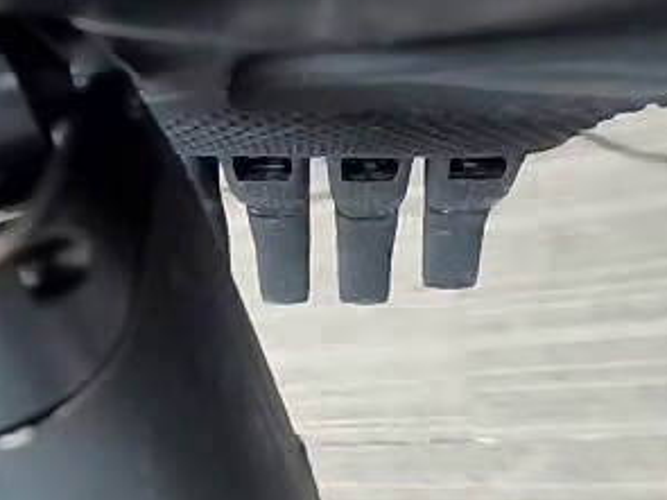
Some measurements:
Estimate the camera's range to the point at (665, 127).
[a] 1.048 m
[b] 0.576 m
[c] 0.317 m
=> b
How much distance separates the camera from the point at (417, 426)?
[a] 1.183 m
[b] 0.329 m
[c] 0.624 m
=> c
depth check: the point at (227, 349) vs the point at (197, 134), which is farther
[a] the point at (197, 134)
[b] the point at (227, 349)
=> a
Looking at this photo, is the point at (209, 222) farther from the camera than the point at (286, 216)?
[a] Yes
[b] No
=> b
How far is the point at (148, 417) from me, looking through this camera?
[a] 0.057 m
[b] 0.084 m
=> a
